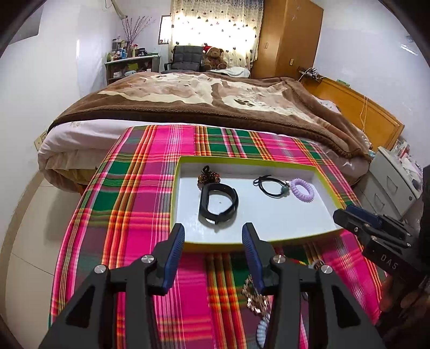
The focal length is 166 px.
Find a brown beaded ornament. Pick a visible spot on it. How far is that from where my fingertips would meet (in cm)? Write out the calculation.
Where the fingertips would meet: at (212, 228), depth ≈ 13.1 cm
Brown beaded ornament: at (208, 177), depth ≈ 25.2 cm
Ahead = object depth - fingertip depth = 25.2 - 13.1 = 12.1 cm
Right of the fingertips ≈ -0.6 cm
Down from the fingertips ≈ -4.7 cm
Total distance = sqrt(ahead^2 + right^2 + down^2) = sqrt(12.1^2 + (-0.6)^2 + (-4.7)^2) = 13.0 cm
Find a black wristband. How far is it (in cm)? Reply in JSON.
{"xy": [218, 205], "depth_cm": 23.9}
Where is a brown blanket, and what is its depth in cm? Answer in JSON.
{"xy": [204, 107], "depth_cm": 53.8}
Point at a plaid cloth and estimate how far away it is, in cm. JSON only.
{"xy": [134, 214], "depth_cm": 20.8}
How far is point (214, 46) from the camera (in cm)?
183.4
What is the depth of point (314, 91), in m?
1.411
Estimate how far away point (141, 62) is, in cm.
171.8
